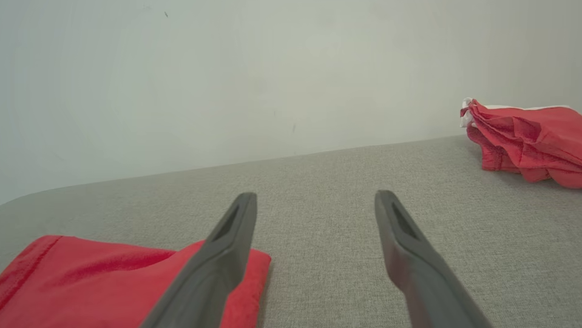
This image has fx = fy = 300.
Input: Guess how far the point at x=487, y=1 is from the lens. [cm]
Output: Approximately 50 cm.
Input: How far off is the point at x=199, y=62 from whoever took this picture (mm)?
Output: I'd say 622 mm.
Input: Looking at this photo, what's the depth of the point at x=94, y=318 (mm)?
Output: Maybe 186 mm.
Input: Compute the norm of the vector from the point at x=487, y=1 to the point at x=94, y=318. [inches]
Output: About 26 in apart.
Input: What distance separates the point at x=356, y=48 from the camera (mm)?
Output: I'd estimate 566 mm.
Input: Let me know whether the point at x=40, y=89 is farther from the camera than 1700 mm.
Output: No.
